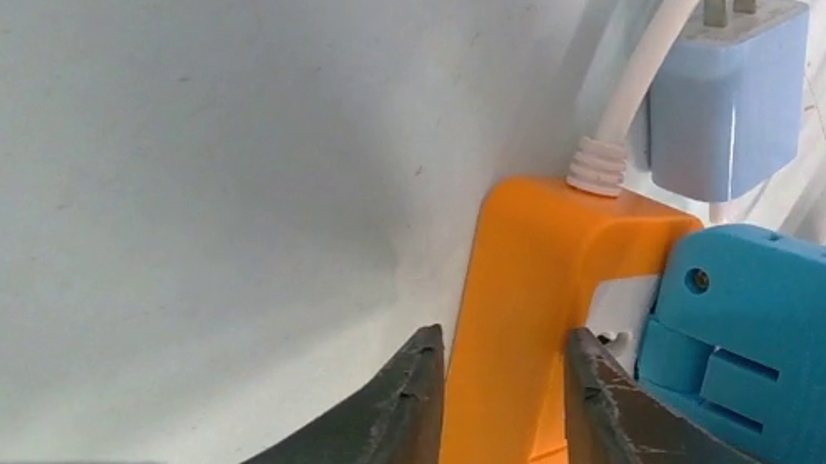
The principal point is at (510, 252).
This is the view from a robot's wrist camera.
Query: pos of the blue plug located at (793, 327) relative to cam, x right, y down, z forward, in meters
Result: 0.057, 0.015, 0.145
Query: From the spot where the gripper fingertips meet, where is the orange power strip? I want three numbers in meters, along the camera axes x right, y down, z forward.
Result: 0.013, -0.022, -0.002
